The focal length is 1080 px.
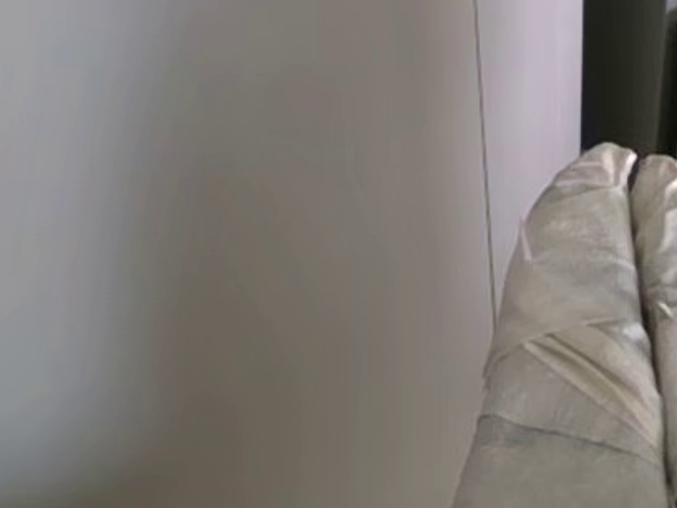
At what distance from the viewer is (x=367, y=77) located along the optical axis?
0.471 m

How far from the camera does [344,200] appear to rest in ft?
1.666

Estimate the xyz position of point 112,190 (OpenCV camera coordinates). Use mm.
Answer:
(-83, -24, 433)

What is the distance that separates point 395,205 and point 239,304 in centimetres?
8.8

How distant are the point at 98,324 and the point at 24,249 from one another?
0.054 m

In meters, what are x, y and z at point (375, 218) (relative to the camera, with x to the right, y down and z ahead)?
(0.020, -0.018, 0.528)

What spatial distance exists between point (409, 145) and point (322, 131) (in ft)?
0.175

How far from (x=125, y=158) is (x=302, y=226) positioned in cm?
10.1

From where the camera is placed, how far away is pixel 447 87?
504mm

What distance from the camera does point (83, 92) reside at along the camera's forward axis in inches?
15.79

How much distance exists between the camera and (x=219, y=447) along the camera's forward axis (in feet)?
1.842

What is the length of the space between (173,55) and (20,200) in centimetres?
7.5

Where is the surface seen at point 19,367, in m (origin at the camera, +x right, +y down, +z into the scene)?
(-0.123, 0.045, 0.459)

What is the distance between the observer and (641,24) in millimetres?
545

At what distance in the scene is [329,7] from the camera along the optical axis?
0.438m

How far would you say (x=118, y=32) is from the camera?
15.50 inches

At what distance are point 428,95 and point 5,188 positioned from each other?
18.8cm

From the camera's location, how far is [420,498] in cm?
71.3
